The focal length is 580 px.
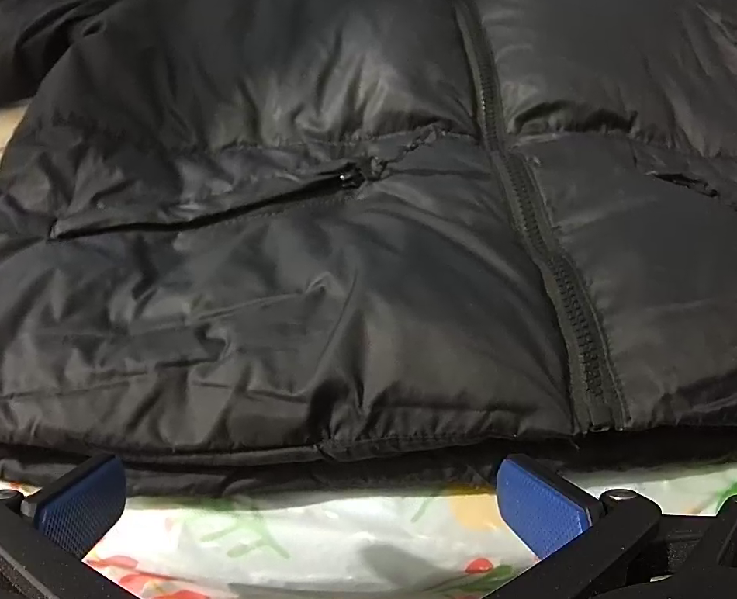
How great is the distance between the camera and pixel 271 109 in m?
0.348

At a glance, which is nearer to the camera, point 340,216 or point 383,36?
point 340,216

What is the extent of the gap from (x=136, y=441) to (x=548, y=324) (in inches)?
7.14

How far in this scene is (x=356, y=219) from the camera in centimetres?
28.2

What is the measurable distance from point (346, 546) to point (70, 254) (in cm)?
19.4

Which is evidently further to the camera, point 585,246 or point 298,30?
point 298,30

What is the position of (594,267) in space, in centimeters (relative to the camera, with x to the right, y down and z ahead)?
(11.0, -1.6, 26.5)

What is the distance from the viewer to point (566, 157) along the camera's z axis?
12.39 inches

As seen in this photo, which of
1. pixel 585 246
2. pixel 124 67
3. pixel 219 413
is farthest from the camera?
pixel 124 67

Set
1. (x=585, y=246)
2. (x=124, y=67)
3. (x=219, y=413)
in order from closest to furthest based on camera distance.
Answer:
(x=219, y=413) < (x=585, y=246) < (x=124, y=67)

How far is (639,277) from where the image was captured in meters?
0.259

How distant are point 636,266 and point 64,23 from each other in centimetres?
41.9

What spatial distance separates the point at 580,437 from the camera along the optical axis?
22.6 centimetres

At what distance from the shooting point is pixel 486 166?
31.2cm

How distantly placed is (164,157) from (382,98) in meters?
0.139

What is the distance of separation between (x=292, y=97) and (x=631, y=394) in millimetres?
262

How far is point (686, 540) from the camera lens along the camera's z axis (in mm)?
82

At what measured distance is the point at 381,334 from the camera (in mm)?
237

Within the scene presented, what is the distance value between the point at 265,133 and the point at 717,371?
0.928ft

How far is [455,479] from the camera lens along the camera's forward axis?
0.235 m

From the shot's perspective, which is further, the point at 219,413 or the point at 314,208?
the point at 314,208

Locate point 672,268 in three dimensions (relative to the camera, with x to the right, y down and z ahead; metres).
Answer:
(0.154, -0.017, 0.262)

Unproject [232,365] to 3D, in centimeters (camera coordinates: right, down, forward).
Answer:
(-5.5, 2.7, 22.8)
